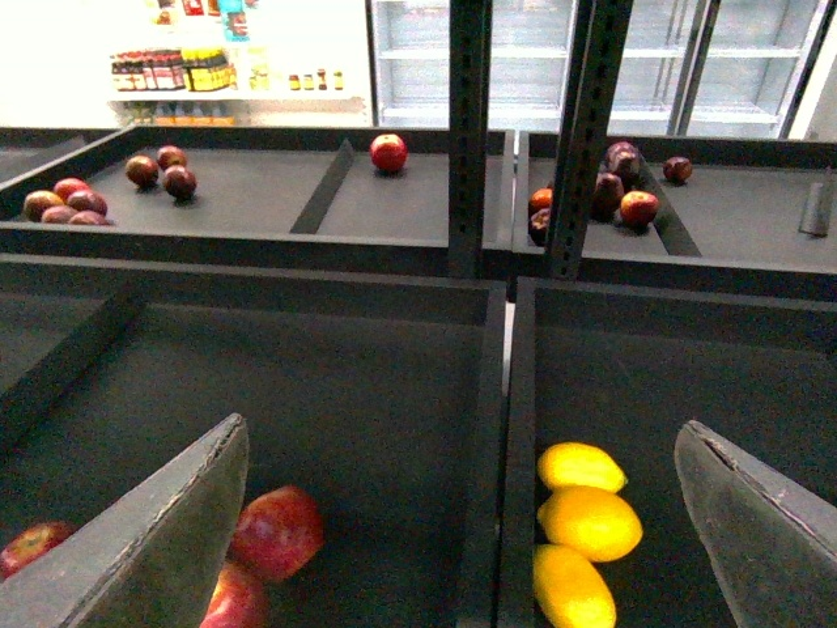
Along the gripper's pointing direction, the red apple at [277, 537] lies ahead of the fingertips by 8.9 in.
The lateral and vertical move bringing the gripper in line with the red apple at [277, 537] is 5.3 in to the left and 12.9 in down.
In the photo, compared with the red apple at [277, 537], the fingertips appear higher.
